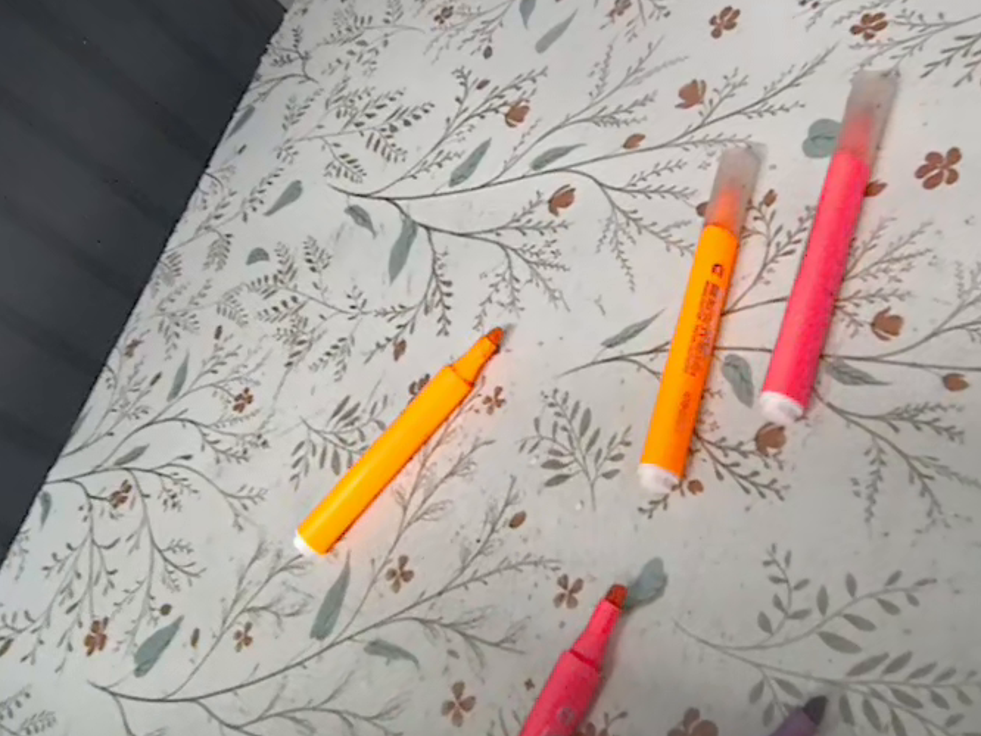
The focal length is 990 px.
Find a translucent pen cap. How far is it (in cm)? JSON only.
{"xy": [740, 164], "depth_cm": 39.2}
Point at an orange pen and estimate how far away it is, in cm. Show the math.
Pixel: (445, 390)
Endpoints: (303, 551), (501, 328)
Size in pixels = √((501 − 303)² + (551 − 328)²) = 298 px
Actual size ≈ 12.1 cm
Depth = focal length × actual size ÷ size in pixels = 990 × 12.1 ÷ 298 = 40.2 cm
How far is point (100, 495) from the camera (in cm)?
55.2
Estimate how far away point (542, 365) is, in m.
0.414
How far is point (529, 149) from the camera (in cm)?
49.4
